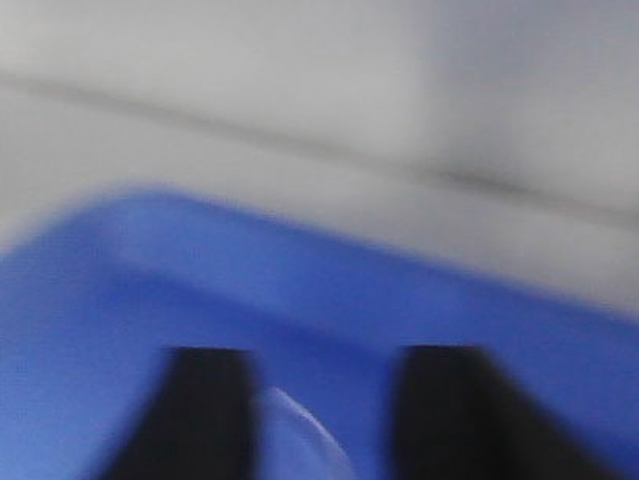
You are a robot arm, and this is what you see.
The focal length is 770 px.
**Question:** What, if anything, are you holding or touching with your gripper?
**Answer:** Unclear; maybe the curved, pale-edged thing between the fingers

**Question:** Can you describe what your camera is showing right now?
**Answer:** A blurry close view of a blue tray-like container against a pale grey surface with a darker line across it, with two dark gripper fingers at the bottom and a curved, pale-edged thing between them.

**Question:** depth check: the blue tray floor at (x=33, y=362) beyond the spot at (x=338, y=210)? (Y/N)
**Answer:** N.

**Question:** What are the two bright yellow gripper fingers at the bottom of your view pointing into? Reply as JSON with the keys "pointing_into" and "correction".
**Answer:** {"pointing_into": "a blue tray-like container", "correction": "the gripper fingers are black, not yellow"}

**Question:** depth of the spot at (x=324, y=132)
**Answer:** About 44.0 cm.

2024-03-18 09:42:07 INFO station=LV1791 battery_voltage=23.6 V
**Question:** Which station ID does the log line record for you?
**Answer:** LV1791

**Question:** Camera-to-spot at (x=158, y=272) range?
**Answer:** About 35.1 cm.

